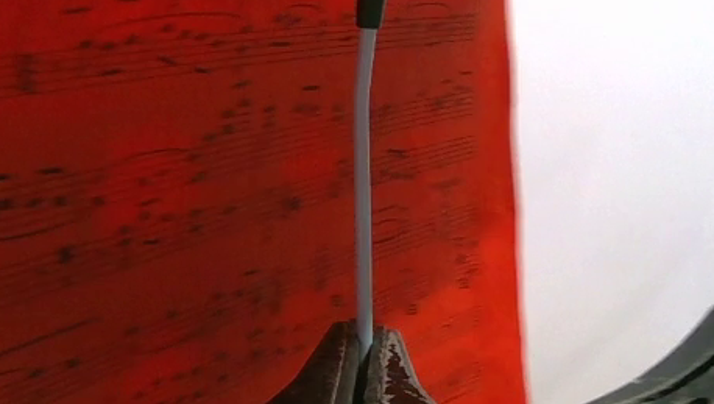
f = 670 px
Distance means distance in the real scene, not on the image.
The direct distance between the point at (582, 208) and the point at (582, 75) works out to 11.6cm.
In camera coordinates, the point at (658, 395) has a depth of 22.8cm.
In camera coordinates, the point at (685, 379) has a depth of 23.0cm.
The point at (343, 331) has a depth from the camera of 13.6cm.
The actual distance between the point at (343, 331) and the point at (655, 133) is close to 48.5cm.
